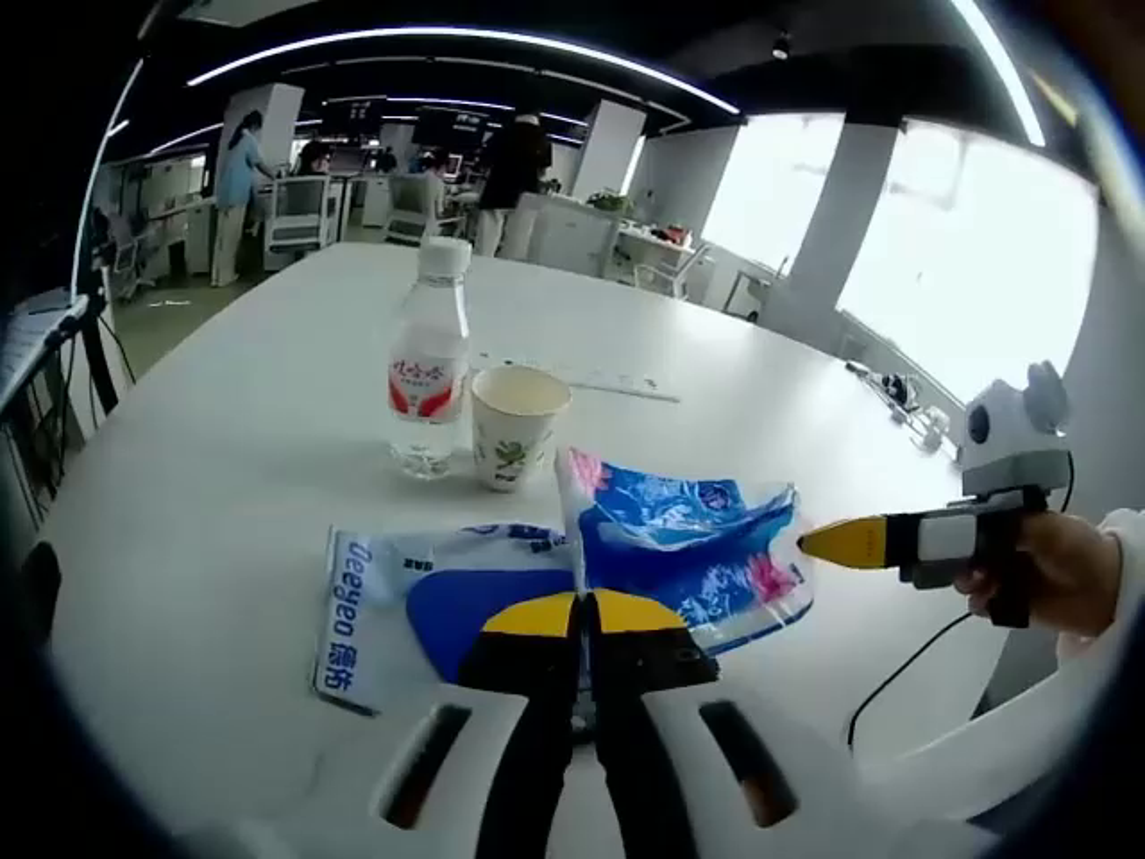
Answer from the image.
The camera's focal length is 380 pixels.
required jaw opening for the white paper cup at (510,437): 5.4 cm.
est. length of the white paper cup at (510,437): 9.2 cm.
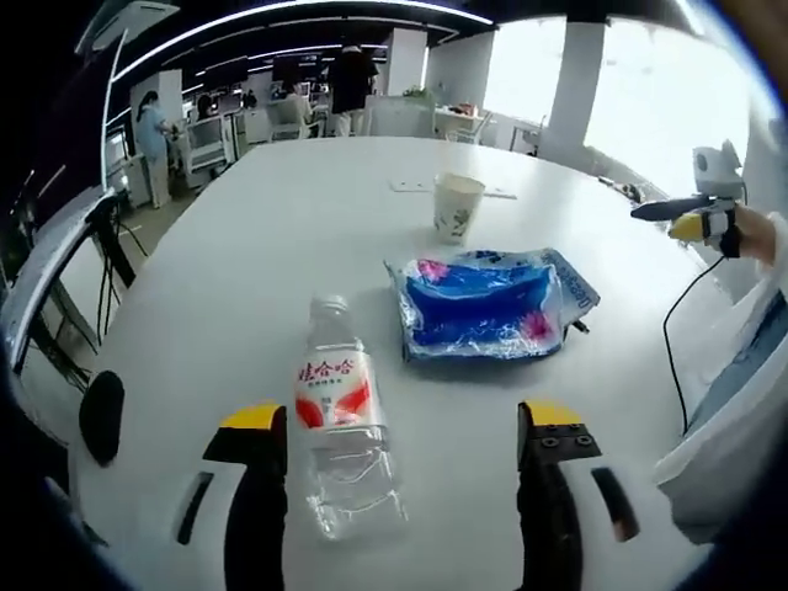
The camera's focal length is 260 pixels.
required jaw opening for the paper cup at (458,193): 5.2 cm.
